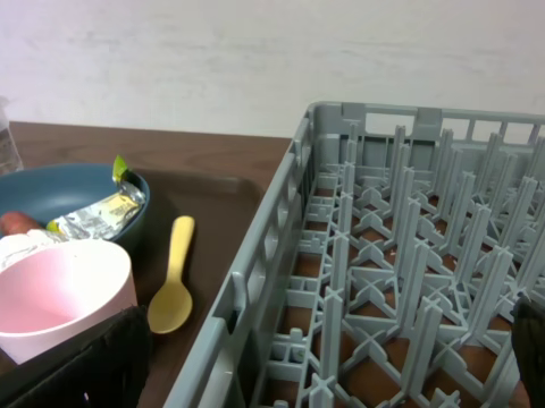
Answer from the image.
**What is the lateral distance, with direction, from the gripper tips to the yellow spoon located at column 172, row 304?**
left 12.2cm

**What is the lateral distance, with direction, from the gripper tips to the sausage located at column 17, row 222?**
left 29.1cm

**What is the lateral distance, with direction, from the gripper tips to the pink cup located at column 66, row 288?**
left 17.1cm

**Teleop check — nudging the hand 7.7cm forward, would it still be short of the yellow spoon located at column 172, row 304? Reply YES or NO.**
YES

**Please report the distance between the lens and the pink cup located at column 66, row 288.**
around 24.2cm

